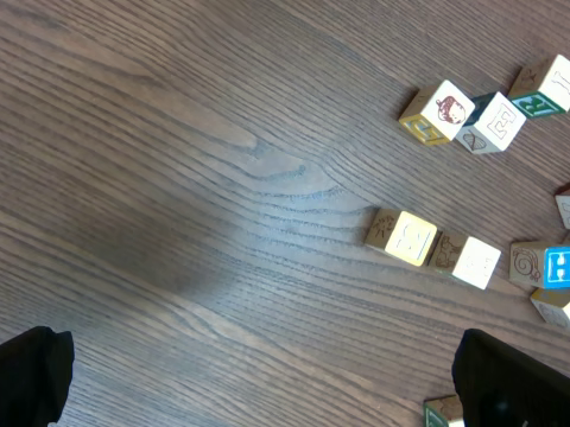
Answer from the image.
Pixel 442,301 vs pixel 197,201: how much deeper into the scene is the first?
59 millimetres
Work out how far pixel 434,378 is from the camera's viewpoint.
324 millimetres
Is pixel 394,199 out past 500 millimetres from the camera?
no
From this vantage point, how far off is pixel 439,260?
299 millimetres
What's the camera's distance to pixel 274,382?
286 millimetres
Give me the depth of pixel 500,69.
318 millimetres
